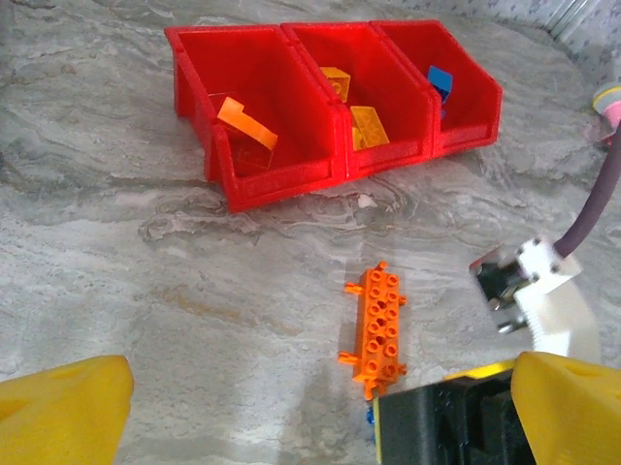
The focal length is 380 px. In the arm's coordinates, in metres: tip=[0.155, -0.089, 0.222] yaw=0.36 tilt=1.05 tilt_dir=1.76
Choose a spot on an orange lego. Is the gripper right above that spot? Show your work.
Orange lego: pixel (378, 368)
Going straight down, the gripper lands at: (233, 443)
Error right in the picture ≈ 0.106 m
Error up in the picture ≈ 0.053 m
Picture right, in the arm's axes = (cos(yaw), sin(yaw)) = (cos(0.36), sin(0.36)) = (0.936, 0.352)
Picture up, in the arm's axes = (-sin(yaw), cos(yaw)) = (-0.352, 0.936)
Move = error right * picture right + error up * picture up = 0.106 * (0.936, 0.352) + 0.053 * (-0.352, 0.936) = (0.081, 0.087) m
New position = tip + move = (0.155, -0.089) + (0.081, 0.087) = (0.236, -0.002) m
Length of the move = sqrt(0.081^2 + 0.087^2) = 0.119 m
Lined up (within 0.02 m)? 0.119 >= 0.02, so no
